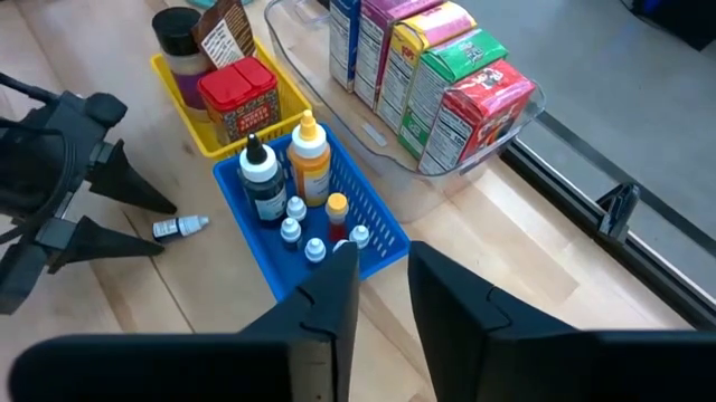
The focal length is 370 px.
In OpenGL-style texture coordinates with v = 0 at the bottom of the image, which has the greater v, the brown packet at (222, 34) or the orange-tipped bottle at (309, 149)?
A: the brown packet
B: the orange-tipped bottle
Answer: A
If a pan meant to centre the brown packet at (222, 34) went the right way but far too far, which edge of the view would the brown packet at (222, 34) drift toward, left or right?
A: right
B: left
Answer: A
